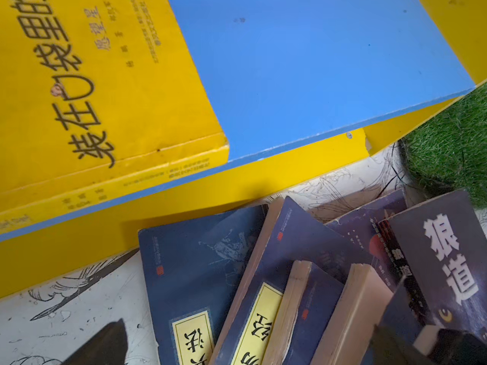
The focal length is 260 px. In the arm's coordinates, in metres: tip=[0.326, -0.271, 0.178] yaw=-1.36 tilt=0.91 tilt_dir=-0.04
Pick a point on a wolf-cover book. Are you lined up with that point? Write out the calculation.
Wolf-cover book: pixel (450, 262)
Where the gripper would land if lowered straight down: (200, 322)
Gap right in the image ≈ 0.291 m
Gap up in the image ≈ 0.058 m
Image right, in the arm's axes = (cos(yaw), sin(yaw)) = (cos(-1.36), sin(-1.36)) = (0.209, -0.978)
Image up, in the arm's axes = (-sin(yaw), cos(yaw)) = (0.978, 0.209)
Move = gap right × image right + gap up × image up = 0.291 × (0.209, -0.978) + 0.058 × (0.978, 0.209) = (0.118, -0.272) m
New position = tip + move = (0.326, -0.271) + (0.118, -0.272) = (0.444, -0.543) m
Length of the move = √(0.118² + (-0.272)²) = 0.296 m
Lined up (within 0.02 m)? 0.296 ≥ 0.02, so no
